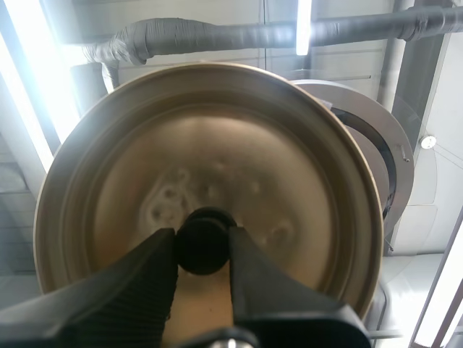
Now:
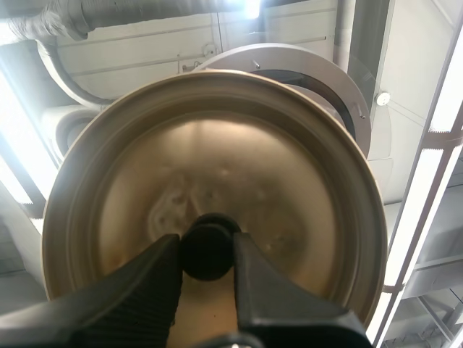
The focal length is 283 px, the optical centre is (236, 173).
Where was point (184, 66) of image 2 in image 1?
hidden
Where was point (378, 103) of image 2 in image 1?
[423, 146]
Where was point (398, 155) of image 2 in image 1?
[442, 202]
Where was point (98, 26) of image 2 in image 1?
[156, 54]
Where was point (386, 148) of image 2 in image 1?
[430, 194]
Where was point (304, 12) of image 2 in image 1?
[351, 52]
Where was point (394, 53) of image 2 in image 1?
[444, 97]
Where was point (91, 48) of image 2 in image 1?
[146, 72]
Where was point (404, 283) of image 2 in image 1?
[443, 345]
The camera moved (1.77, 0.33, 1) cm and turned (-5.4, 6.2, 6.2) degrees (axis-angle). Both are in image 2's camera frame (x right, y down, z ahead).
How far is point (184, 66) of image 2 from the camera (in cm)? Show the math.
In image 1: hidden, so can't triangulate
Depth by eye: about 188.7 cm
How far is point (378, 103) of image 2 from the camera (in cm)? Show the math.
In image 1: (423, 146)
Lens distortion: small
Corrected for the turn = (423, 146) rotated by (5.4, -6.2, -6.2) degrees = (379, 104)
Disparity in x = 379 - 378 = 1 px, too small to triangulate
Depth by eye: about 180.7 cm
